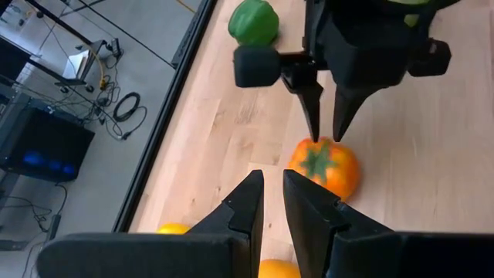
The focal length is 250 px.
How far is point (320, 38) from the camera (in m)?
0.202
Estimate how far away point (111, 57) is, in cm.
269.9
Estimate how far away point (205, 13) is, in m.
0.583
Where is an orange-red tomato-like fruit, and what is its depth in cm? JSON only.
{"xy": [323, 161], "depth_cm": 26.9}
